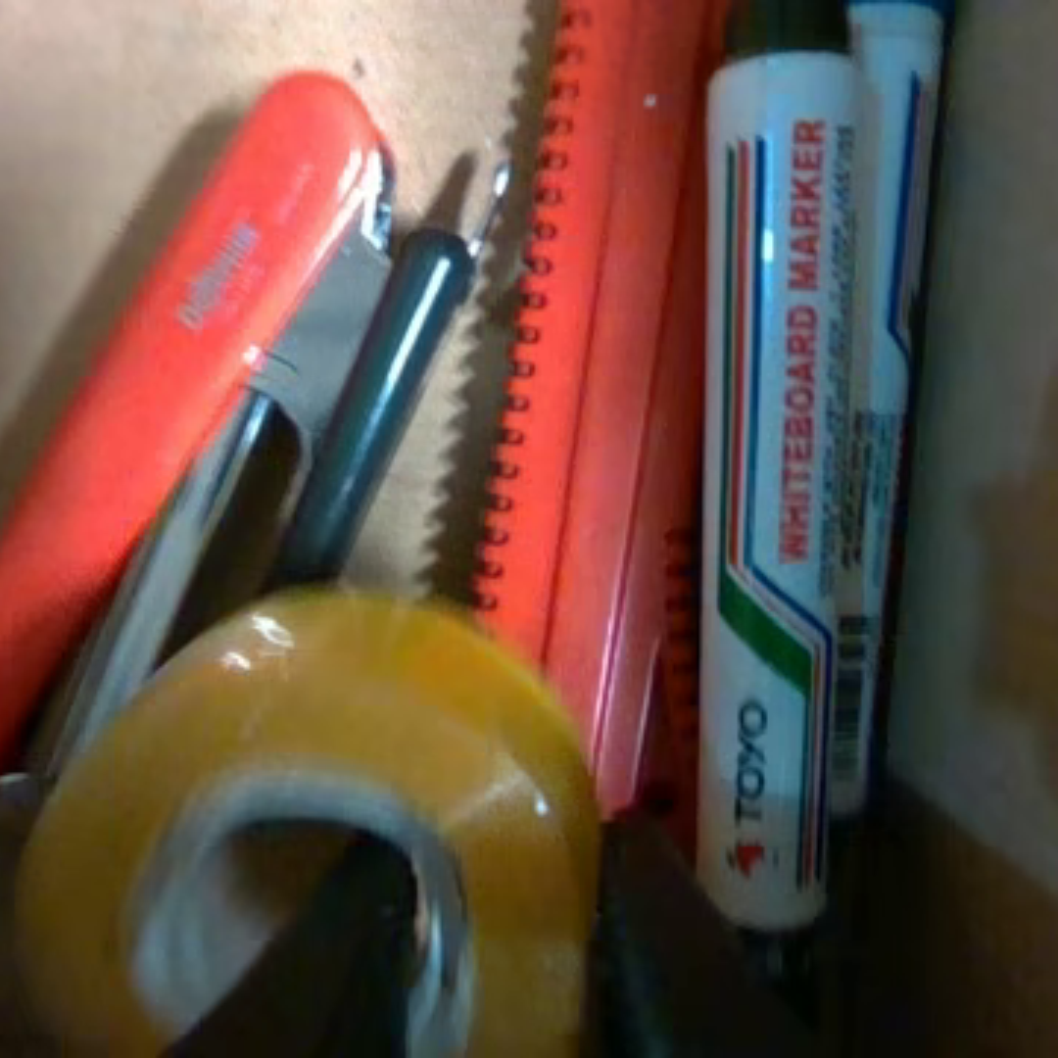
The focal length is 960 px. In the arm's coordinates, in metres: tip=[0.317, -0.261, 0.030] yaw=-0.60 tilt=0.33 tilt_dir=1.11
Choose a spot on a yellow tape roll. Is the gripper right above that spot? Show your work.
Yellow tape roll: pixel (345, 715)
Spot straight below the gripper: (485, 867)
Offset right in the picture ~ -0.012 m
Offset up in the picture ~ 0.019 m
Picture right, in the arm's axes = (cos(yaw), sin(yaw)) = (cos(-0.60), sin(-0.60)) = (0.825, -0.565)
Picture up, in the arm's axes = (-sin(yaw), cos(yaw)) = (0.565, 0.825)
Move = offset right * picture right + offset up * picture up = -0.012 * (0.825, -0.565) + 0.019 * (0.565, 0.825) = (0.001, 0.022) m
New position = tip + move = (0.317, -0.261) + (0.001, 0.022) = (0.318, -0.239) m
Length of the move = sqrt(0.001**2 + 0.022**2) = 0.022 m
Lined up (within 0.02 m)? 0.022 >= 0.02, so no
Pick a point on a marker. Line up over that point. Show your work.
Marker: pixel (891, 60)
Spot straight below the gripper: (485, 867)
Offset right in the picture ~ 0.043 m
Offset up in the picture ~ 0.085 m
Picture right, in the arm's axes = (cos(yaw), sin(yaw)) = (cos(-0.60), sin(-0.60)) = (0.825, -0.565)
Picture up, in the arm's axes = (-sin(yaw), cos(yaw)) = (0.565, 0.825)
Move = offset right * picture right + offset up * picture up = 0.043 * (0.825, -0.565) + 0.085 * (0.565, 0.825) = (0.083, 0.046) m
New position = tip + move = (0.317, -0.261) + (0.083, 0.046) = (0.400, -0.215) m
Length of the move = sqrt(0.083**2 + 0.046**2) = 0.095 m
Lined up already (within 0.02 m)? 0.095 >= 0.02, so no
